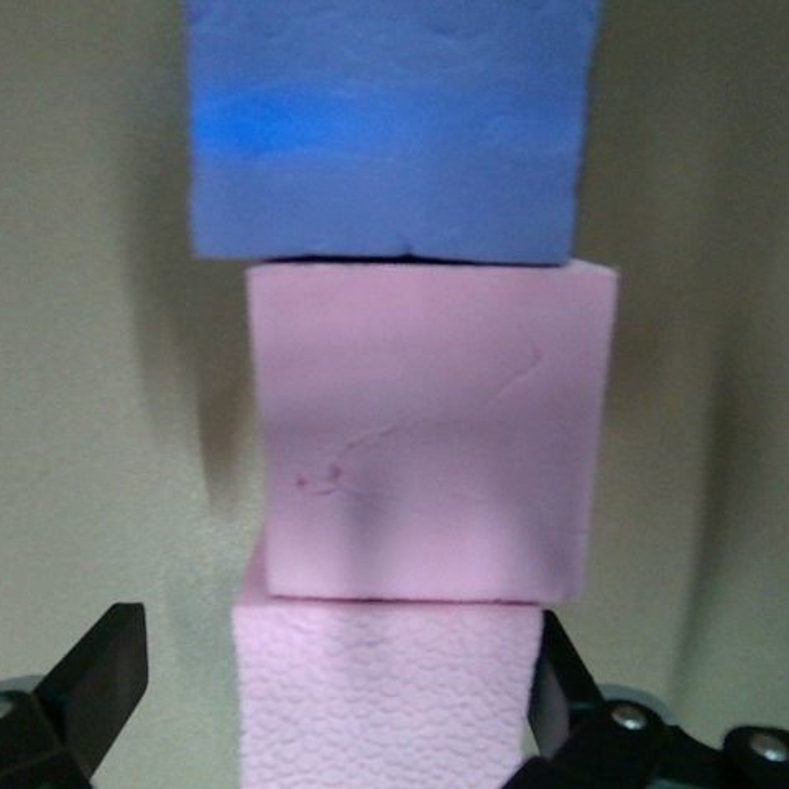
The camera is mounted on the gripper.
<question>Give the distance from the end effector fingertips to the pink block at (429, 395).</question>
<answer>about 87 millimeters</answer>
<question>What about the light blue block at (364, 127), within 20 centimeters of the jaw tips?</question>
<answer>yes</answer>
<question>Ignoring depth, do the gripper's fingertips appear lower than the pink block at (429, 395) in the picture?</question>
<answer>yes</answer>
